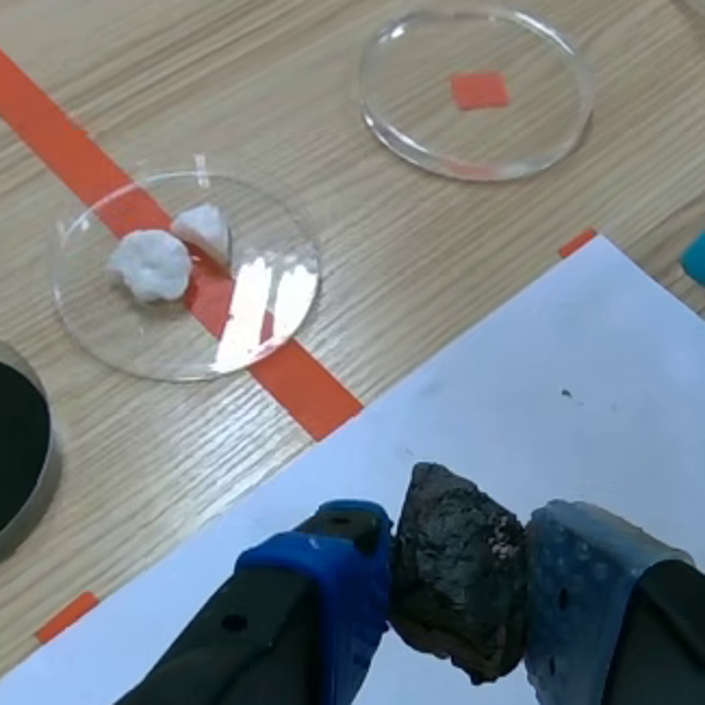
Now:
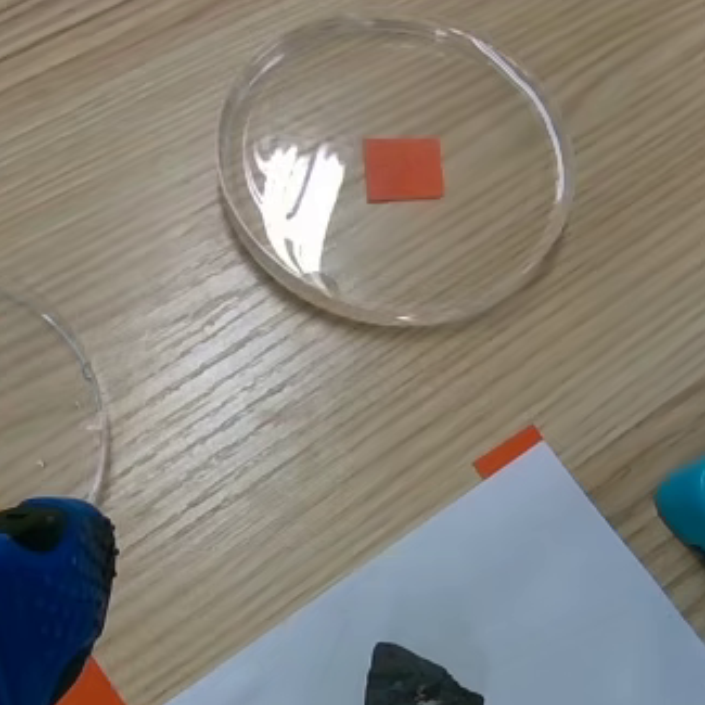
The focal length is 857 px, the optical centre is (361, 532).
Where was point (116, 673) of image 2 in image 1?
[346, 382]
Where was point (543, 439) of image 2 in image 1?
[600, 234]
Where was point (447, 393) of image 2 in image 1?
[531, 214]
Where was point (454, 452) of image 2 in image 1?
[542, 246]
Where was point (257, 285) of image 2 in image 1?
[393, 164]
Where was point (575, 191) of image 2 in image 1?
[595, 95]
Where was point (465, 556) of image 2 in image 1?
[560, 302]
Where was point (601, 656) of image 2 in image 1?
[661, 353]
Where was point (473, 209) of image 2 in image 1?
[529, 110]
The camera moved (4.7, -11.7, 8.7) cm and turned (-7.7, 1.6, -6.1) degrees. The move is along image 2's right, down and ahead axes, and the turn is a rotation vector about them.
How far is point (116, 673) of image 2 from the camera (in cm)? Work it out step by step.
In image 1: (346, 382)
Lens distortion: small
Corrected for the turn = (346, 382) rotated by (7.7, -1.6, 6.1) degrees = (344, 258)
Disparity in y = 258 - 673 = -415 px
Pixels from centre = 258 - 532 = -274 px
Depth = (focal length · move down - pixels from centre · move ahead) / disparity = (857 · (-11.7) - (-274) · 8.7) / (-415) = (-10026.9 - (-2383.8)) / (-415) = -7643.1 / (-415) = 18.4 cm
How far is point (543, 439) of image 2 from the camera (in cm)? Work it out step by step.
In image 1: (600, 234)
Lens distortion: small
Corrected for the turn = (600, 234) rotated by (7.7, -1.6, 6.1) degrees = (625, 129)
Disparity in y = 129 - 439 = -310 px
Pixels from centre = 129 - 532 = -403 px
Depth = (focal length · move down - pixels from centre · move ahead) / disparity = (857 · (-11.7) - (-403) · 8.7) / (-310) = (-10026.9 - (-3506.1)) / (-310) = -6520.8 / (-310) = 21.0 cm
